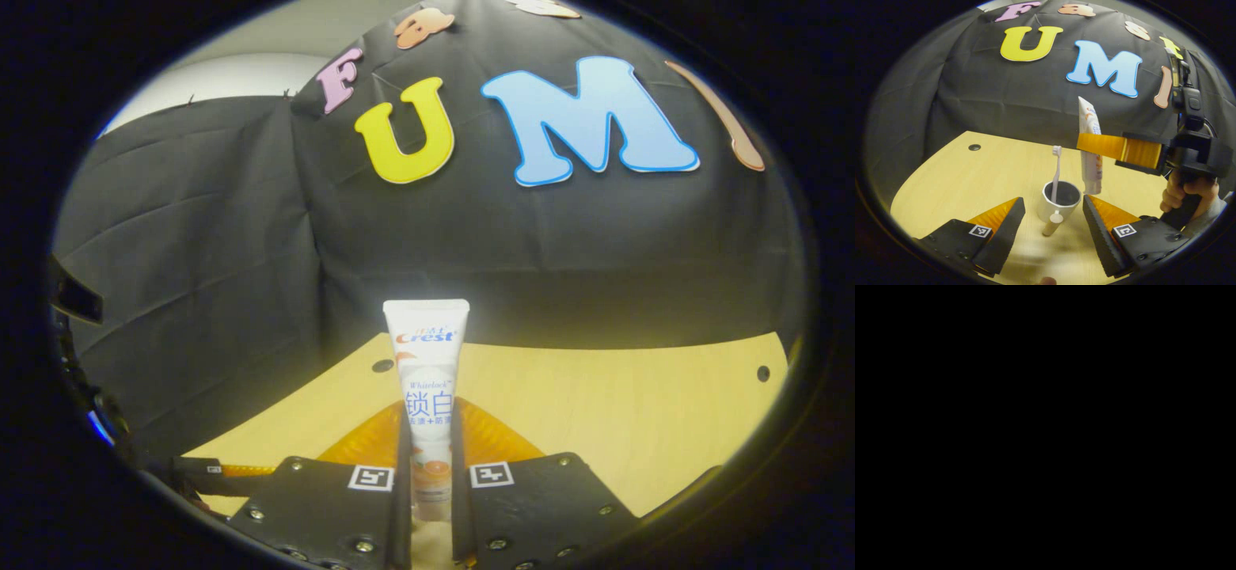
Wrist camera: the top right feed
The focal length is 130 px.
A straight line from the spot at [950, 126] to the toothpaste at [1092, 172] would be 90.7 centimetres long.
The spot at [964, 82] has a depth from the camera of 55.3 centimetres.
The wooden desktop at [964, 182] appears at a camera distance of 31.5 centimetres.
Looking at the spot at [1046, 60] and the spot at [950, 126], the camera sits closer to the spot at [1046, 60].
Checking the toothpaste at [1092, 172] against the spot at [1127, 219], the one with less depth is the spot at [1127, 219].
